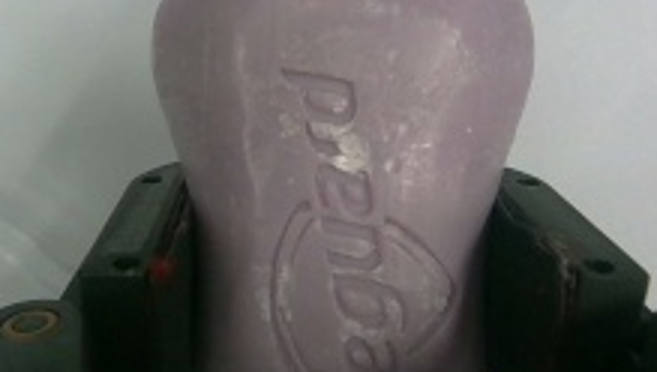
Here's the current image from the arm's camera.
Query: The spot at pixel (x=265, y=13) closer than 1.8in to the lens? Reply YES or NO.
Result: NO
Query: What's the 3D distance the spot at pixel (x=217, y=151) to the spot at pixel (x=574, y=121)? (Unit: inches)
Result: 4.4in
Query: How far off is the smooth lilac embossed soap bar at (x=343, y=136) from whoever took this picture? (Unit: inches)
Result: 2.8in
